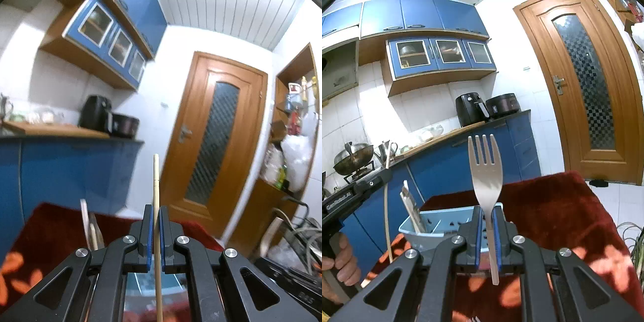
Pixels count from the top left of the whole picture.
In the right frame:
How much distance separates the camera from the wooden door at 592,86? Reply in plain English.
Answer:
Depth: 90.3 centimeters.
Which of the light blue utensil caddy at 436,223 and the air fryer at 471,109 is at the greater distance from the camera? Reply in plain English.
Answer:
The air fryer is more distant.
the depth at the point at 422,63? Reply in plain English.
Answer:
Roughly 91.3 centimeters.
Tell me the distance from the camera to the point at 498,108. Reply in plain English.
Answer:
Roughly 136.2 centimeters from the viewpoint.
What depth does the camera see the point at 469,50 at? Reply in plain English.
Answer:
It's roughly 118.9 centimeters from the lens.
